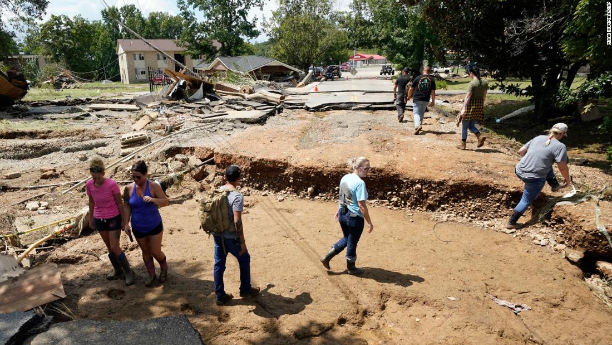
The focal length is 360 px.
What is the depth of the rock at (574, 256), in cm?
478.5
